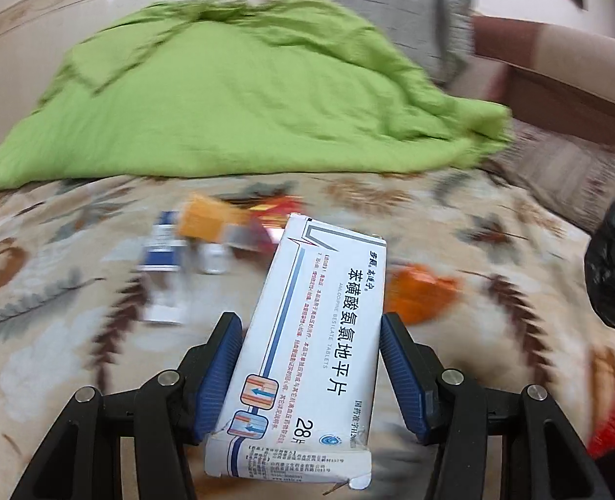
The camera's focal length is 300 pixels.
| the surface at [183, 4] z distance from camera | 0.473m. |
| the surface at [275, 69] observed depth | 0.573m. |
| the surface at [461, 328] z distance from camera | 0.242m. |
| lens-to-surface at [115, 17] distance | 0.546m. |
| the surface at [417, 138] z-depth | 0.634m. |
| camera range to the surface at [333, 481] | 0.068m. |
